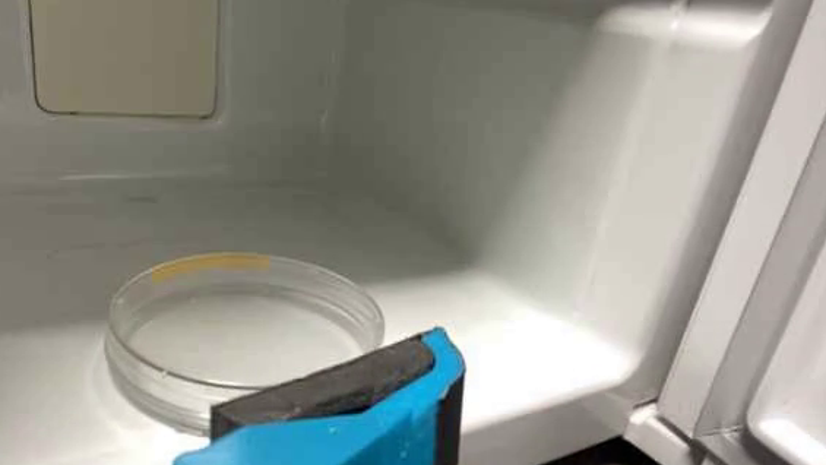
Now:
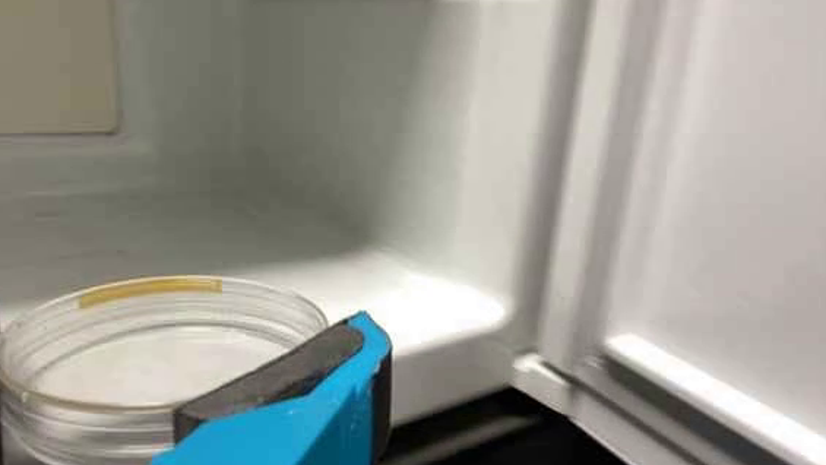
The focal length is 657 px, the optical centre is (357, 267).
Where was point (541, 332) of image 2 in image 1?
[665, 387]
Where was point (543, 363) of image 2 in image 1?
[660, 418]
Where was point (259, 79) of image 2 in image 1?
[361, 76]
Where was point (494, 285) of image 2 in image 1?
[622, 337]
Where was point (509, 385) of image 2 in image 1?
[620, 436]
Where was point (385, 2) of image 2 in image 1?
[529, 21]
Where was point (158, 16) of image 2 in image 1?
[265, 2]
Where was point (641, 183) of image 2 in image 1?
[824, 264]
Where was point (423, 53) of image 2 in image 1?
[570, 82]
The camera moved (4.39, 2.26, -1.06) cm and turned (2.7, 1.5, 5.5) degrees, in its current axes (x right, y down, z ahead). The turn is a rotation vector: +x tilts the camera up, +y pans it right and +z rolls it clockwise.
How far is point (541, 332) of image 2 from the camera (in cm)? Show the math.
Match in image 1: (665, 387)
Lens distortion: small
With the camera's turn undone = (665, 387) rotated by (-2.7, -1.5, -5.5) degrees = (658, 388)
Parallax in x = 658 - 541 = 117 px
Pixels from centre = 658 - 357 = 301 px
Depth = (focal length · move right - pixels from centre · move ahead) / parallax = (657 · 4.39 - 301 · (-1.06)) / 117 = (2884.23 - (-319.06)) / 117 = 3203.29 / 117 = 27.4 cm
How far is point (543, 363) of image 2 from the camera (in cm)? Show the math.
Match in image 1: (660, 418)
Lens distortion: small
With the camera's turn undone = (660, 418) rotated by (-2.7, -1.5, -5.5) degrees = (657, 420)
Parallax in x = 657 - 543 = 114 px
Pixels from centre = 657 - 357 = 300 px
Depth = (focal length · move right - pixels from centre · move ahead) / parallax = (657 · 4.39 - 300 · (-1.06)) / 114 = (2884.23 - (-318)) / 114 = 3202.23 / 114 = 28.1 cm
